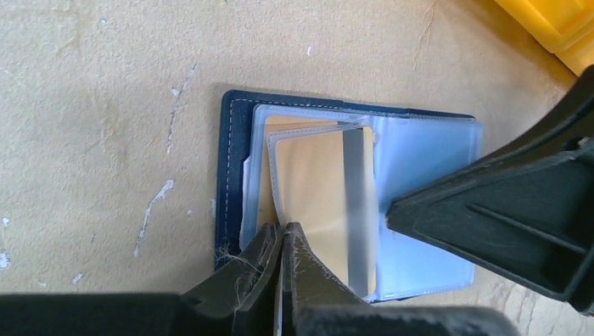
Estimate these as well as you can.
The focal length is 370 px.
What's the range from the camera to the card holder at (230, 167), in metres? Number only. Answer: 0.148
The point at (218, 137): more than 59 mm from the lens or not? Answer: yes
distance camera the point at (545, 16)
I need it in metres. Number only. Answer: 0.204
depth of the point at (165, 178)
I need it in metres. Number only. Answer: 0.137
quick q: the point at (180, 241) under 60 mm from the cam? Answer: no
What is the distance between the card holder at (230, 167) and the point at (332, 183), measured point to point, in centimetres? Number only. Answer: 4.7
